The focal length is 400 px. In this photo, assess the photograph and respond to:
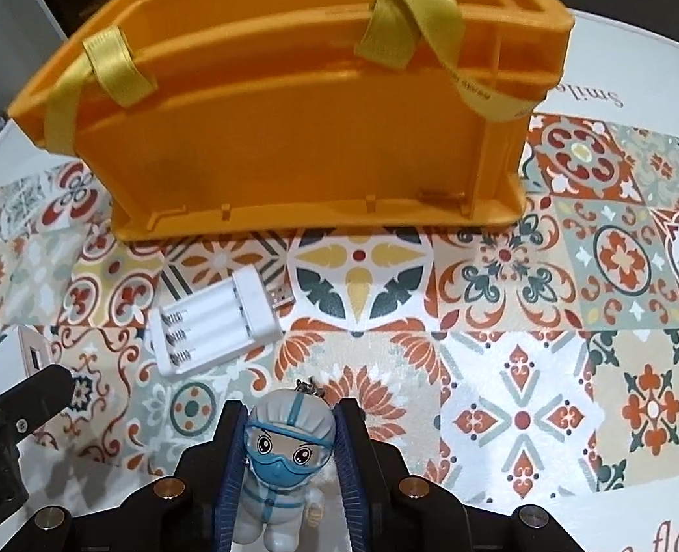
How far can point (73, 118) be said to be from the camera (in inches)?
6.30

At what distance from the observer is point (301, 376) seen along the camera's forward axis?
0.704 feet

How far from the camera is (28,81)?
1.189 metres

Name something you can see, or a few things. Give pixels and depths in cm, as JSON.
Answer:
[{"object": "patterned tile mat", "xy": [609, 286], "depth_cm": 21.8}, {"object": "white battery charger", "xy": [214, 329], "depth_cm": 22.9}, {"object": "small doctor figurine keychain", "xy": [283, 468], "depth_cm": 9.5}, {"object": "orange basket", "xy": [302, 137], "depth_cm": 19.9}]

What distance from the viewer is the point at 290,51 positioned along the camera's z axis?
0.483 feet

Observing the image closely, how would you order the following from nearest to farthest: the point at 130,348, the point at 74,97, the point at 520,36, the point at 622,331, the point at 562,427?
the point at 520,36
the point at 74,97
the point at 562,427
the point at 622,331
the point at 130,348

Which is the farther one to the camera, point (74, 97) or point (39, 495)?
point (39, 495)

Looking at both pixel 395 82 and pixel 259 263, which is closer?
pixel 395 82

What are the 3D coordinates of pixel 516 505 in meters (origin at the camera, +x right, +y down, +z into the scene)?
(0.095, 0.112, 0.166)

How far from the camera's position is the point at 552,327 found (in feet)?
0.690

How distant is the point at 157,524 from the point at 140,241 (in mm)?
265

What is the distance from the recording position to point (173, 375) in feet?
0.697

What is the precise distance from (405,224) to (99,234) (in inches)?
9.66

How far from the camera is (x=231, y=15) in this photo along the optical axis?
0.908ft

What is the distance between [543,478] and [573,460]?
2.1 cm

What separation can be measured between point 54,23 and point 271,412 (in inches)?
50.21

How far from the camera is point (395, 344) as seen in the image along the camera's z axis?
8.59 inches

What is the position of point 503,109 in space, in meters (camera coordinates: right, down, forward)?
(0.074, -0.074, 0.157)
